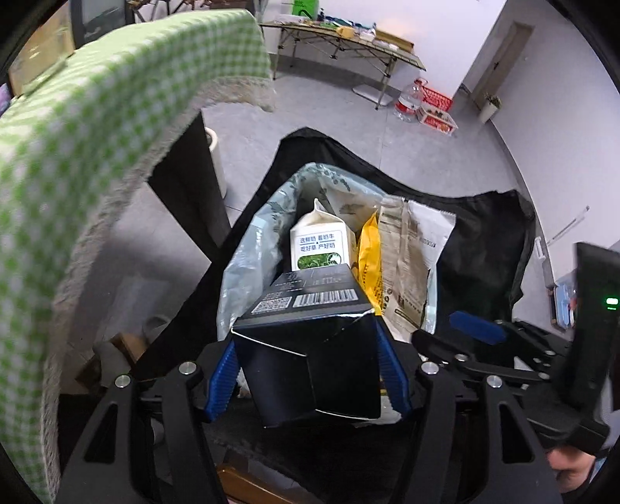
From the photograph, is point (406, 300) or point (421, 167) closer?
point (406, 300)

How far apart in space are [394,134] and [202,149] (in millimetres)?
1417

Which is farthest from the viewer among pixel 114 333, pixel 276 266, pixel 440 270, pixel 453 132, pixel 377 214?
pixel 453 132

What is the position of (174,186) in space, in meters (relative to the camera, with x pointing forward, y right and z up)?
(0.272, -0.177, 0.102)

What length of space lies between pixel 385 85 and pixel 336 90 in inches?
14.86

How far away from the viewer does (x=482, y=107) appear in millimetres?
2182

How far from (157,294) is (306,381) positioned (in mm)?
785

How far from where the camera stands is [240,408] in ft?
0.78

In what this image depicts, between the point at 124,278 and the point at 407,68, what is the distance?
226.8 centimetres

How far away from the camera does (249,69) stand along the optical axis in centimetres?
19.9

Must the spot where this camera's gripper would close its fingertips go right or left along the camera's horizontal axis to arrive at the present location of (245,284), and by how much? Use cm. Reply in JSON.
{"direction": "left", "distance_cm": 5.2}

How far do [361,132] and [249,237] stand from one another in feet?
4.37

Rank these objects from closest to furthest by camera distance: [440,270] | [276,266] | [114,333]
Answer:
[276,266]
[440,270]
[114,333]

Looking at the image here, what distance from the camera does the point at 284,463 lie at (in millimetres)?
202

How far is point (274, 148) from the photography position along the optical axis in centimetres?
105.9

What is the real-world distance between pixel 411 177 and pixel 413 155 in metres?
0.23

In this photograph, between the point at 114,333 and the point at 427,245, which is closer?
the point at 427,245

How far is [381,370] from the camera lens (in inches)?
3.75

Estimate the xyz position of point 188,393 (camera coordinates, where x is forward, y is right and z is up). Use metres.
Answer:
(0.064, -0.039, -0.043)

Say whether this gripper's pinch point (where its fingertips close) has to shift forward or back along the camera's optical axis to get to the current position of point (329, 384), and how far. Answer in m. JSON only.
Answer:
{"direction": "back", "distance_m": 0.033}

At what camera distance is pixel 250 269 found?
7.93 inches

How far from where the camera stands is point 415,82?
1.25 meters

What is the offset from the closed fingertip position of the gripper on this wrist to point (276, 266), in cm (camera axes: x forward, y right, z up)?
(12.3, -3.3, 3.1)

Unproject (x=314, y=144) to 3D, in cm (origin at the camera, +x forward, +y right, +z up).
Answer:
(38.6, 1.2, 20.9)

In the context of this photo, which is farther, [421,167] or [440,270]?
[421,167]

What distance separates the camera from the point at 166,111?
12.4 cm

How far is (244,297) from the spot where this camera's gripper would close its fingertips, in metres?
0.08
